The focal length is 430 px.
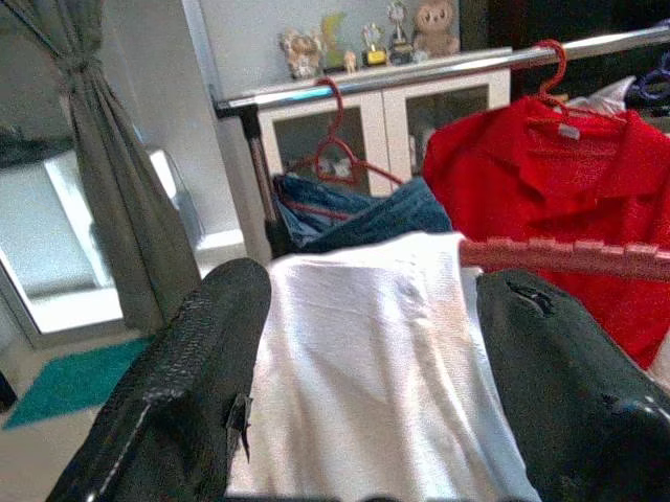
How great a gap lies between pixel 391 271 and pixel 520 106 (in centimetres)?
49.9

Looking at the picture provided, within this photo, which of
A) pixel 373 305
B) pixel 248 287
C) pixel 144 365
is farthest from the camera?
pixel 373 305

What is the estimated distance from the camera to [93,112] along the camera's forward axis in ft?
3.87

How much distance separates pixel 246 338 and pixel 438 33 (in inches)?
54.38

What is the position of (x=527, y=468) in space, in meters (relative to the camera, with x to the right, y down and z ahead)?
(0.035, 0.040, 0.079)

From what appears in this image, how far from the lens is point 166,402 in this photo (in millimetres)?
57

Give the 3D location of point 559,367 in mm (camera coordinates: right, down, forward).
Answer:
(35, 18, 67)

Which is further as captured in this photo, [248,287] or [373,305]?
[373,305]

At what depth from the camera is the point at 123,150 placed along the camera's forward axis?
47.65 inches

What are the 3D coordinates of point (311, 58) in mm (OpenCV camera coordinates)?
(-82, -589, 1262)

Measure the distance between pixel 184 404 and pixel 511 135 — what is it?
0.65 m

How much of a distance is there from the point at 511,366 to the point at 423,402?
0.366 ft

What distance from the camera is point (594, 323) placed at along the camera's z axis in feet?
0.24

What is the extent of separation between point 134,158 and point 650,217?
1.24 meters

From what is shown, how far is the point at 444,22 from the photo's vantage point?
1.23 meters

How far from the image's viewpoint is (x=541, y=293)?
0.261 ft

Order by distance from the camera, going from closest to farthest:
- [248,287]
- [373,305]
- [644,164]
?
[248,287] → [373,305] → [644,164]

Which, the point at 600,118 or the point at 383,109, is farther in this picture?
the point at 383,109

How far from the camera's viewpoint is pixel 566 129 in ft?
1.90

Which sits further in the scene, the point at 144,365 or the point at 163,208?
the point at 163,208

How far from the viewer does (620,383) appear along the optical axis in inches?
2.37

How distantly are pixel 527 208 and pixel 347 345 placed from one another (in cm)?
52.9

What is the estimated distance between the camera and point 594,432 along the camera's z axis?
6.0 centimetres
